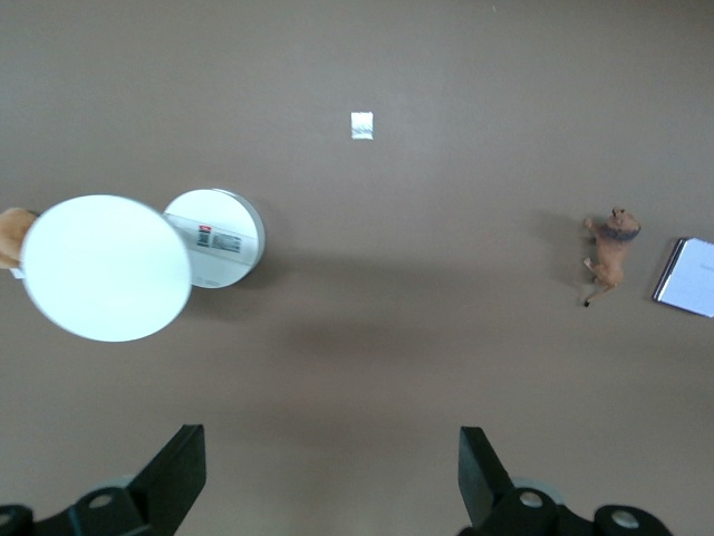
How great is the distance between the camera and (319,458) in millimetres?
604

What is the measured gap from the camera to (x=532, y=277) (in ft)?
1.80

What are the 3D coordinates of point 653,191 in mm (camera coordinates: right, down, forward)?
(358, -99, 524)

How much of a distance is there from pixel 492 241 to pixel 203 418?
452 mm

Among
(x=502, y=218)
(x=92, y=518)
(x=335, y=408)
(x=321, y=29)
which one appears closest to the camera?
(x=92, y=518)

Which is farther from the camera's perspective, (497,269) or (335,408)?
(335,408)

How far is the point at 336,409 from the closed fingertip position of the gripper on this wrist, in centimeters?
44.1

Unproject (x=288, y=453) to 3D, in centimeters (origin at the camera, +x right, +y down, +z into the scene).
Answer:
(-10.1, 25.3, 60.3)

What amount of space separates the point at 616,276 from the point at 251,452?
0.53 meters

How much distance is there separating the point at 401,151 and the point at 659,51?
31.4cm

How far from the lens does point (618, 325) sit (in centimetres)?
56.0

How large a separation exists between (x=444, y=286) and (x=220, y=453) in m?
0.39

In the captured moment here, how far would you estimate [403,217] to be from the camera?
0.53m

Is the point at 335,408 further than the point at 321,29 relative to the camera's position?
Yes

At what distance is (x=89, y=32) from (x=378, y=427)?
0.60 meters

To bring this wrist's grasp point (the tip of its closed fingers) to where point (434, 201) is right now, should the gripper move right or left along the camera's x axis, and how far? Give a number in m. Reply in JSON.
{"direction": "right", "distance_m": 0.101}

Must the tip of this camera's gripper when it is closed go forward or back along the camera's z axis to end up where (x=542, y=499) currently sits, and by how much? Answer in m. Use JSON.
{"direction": "back", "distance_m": 0.062}

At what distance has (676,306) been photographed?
1.800ft

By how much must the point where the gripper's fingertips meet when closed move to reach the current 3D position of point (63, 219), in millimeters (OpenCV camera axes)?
(-206, -101, 148)

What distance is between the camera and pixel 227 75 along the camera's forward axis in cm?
50.0

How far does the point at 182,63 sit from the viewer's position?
1.631 feet

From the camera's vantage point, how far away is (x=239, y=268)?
52.1 cm

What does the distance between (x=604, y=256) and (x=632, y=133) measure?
0.501ft

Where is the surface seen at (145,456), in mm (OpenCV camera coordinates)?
(-304, 259, 606)

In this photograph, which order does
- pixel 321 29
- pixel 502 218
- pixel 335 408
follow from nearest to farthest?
pixel 321 29 → pixel 502 218 → pixel 335 408

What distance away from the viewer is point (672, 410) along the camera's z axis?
22.99 inches

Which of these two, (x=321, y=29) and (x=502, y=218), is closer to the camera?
(x=321, y=29)
